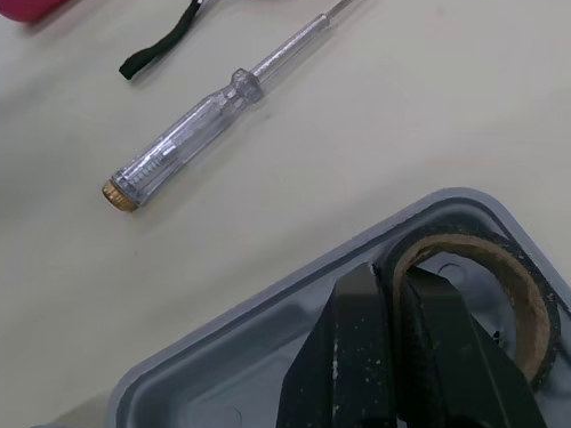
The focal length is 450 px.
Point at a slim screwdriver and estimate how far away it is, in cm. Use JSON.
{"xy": [137, 182], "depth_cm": 16.3}
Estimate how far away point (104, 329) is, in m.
0.15
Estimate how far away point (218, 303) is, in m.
0.14
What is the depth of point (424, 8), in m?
0.17
